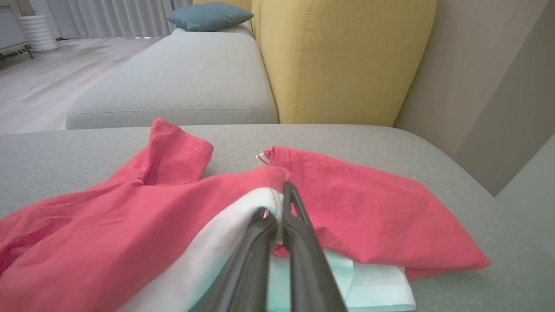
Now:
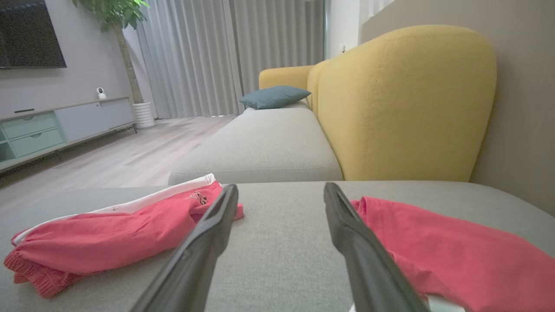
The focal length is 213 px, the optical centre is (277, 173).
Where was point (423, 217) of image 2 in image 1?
[332, 168]
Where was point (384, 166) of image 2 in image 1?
[317, 108]
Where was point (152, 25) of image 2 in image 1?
out of view
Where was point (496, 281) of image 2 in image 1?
[387, 231]
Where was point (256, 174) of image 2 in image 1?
[177, 115]
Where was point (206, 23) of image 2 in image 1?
out of view
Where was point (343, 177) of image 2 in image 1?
[278, 119]
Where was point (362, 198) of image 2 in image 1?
[273, 148]
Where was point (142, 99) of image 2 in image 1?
[33, 11]
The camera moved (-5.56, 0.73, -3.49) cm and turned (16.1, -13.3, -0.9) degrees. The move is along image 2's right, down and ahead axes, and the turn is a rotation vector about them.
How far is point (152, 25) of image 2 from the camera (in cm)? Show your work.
Same point in image 1: out of view, so can't triangulate
Estimated depth: about 332.2 cm
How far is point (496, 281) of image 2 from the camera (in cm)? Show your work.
Same point in image 1: (387, 231)
Lens distortion: too large to triangulate
Estimated depth: about 17.8 cm
